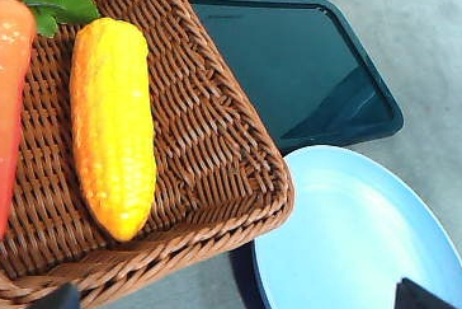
Operator: To push the orange-yellow corn off the farther of the photo's left and right edges, which side of it do I poke, left or right?
Robot: left
Operator: If the gripper is at the image centre, which way, left or right, must it move in the image to get away from the orange-yellow corn?
Robot: right
